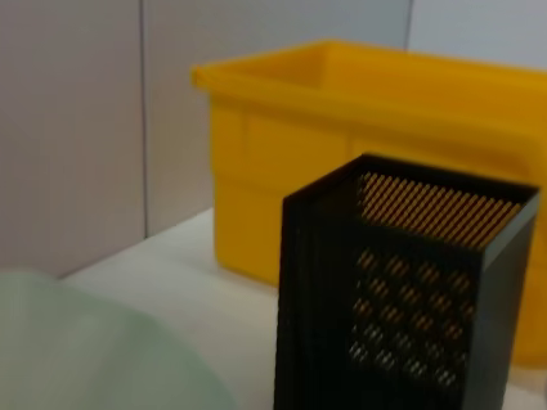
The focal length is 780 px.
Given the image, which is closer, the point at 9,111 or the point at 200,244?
the point at 9,111

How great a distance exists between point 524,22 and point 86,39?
18.55 inches

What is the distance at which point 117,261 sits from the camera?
0.463 meters

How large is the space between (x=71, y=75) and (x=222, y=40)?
0.134 metres

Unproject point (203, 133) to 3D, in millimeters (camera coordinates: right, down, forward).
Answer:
(-46, -48, 521)

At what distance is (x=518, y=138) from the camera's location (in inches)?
12.54

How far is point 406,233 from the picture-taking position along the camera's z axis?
0.244 metres

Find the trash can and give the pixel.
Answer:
(434, 112)

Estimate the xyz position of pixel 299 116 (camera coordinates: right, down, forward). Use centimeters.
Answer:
(1.3, -4.4, 38.7)

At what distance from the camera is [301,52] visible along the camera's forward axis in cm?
48.5

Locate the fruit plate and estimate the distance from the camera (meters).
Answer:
(22, 405), 0.297 meters

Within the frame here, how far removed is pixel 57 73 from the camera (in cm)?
39.9

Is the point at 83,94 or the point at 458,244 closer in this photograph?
the point at 458,244

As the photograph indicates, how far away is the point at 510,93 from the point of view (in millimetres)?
449

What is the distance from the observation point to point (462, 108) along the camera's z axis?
1.528 ft

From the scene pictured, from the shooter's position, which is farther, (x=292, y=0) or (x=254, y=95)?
(x=292, y=0)

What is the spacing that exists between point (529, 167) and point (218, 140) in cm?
16.8

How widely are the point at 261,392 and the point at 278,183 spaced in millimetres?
115

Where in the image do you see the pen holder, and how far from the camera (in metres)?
[403, 329], 0.256 metres

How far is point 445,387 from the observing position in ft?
0.834
